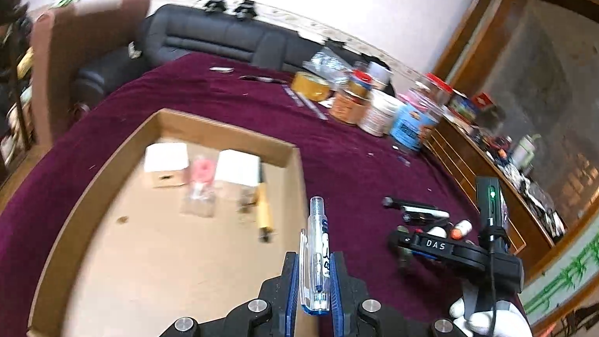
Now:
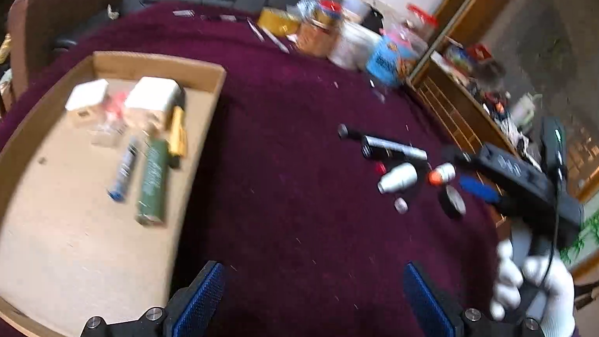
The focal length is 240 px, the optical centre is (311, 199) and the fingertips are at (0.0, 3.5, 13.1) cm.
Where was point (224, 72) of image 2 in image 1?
[297, 150]
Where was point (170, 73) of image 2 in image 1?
[245, 145]
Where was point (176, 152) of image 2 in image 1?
[265, 224]
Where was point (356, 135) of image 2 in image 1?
[395, 205]
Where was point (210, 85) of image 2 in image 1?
[283, 161]
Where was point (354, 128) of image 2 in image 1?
[394, 199]
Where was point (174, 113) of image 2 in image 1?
[258, 188]
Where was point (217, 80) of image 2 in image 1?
[291, 157]
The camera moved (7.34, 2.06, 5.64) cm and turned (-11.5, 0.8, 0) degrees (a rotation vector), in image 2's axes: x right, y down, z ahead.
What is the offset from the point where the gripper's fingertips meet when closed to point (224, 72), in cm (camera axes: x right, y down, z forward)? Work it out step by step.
Match in image 1: (297, 150)
Lens distortion: too large to triangulate
Estimated depth ≈ 22.9 cm
Right of the camera ≈ -9.8 cm
Down from the camera ≈ -14.1 cm
From the fingertips = (right, down, depth) - fingertips = (-9.8, -14.1, 22.9) - (0.0, 3.5, 13.1) = (-9.8, -17.6, 9.8) cm
Would closing now pinch that exact spot? no
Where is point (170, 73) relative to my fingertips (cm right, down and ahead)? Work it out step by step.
Match in image 1: (245, 145)
Lens distortion: too large to triangulate
Estimated depth ≈ 22.2 cm
Right of the camera ≈ -16.9 cm
Down from the camera ≈ -15.0 cm
From the fingertips = (right, down, depth) - fingertips = (-16.9, -15.0, 22.2) - (0.0, 3.5, 13.1) = (-16.9, -18.5, 9.1) cm
Would closing now pinch that exact spot? no
